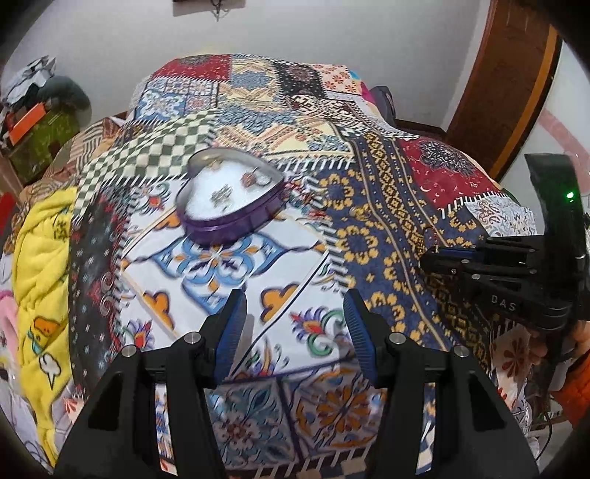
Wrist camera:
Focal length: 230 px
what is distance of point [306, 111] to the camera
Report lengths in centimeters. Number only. 51.9
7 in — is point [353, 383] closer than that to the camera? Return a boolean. True
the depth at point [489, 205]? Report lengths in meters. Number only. 0.203
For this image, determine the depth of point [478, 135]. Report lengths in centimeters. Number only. 130.7
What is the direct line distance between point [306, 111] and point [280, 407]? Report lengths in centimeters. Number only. 59.2
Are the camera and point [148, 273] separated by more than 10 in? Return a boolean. False
